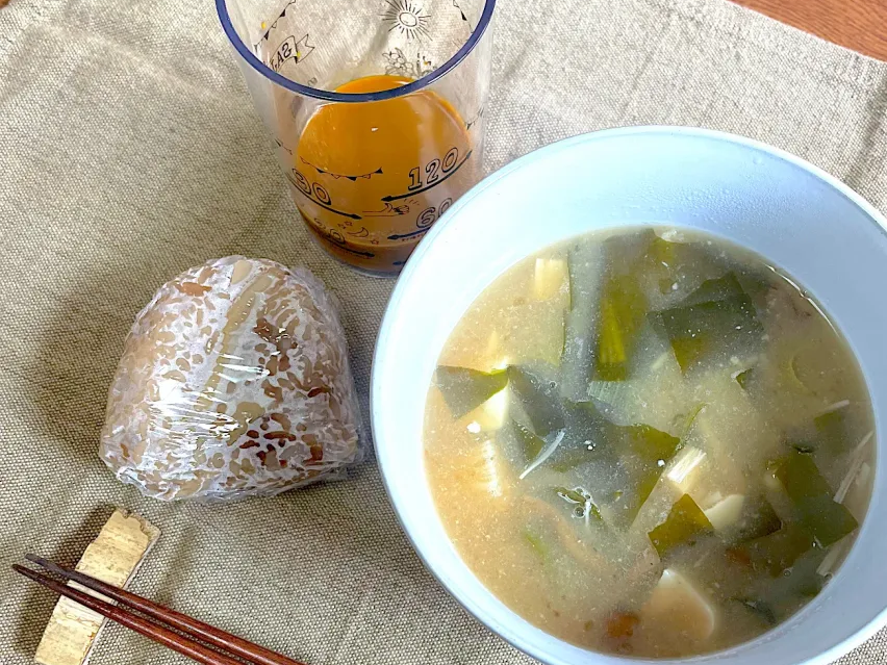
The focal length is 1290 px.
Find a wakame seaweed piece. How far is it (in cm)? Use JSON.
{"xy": [582, 315], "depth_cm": 32.3}
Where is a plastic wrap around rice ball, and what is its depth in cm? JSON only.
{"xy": [232, 386], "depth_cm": 33.1}
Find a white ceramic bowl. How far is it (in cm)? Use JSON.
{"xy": [793, 245], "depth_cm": 31.2}
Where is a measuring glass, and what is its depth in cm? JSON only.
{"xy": [364, 49], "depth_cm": 36.4}
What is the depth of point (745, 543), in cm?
30.5
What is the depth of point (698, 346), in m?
0.321
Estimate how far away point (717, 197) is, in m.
0.309
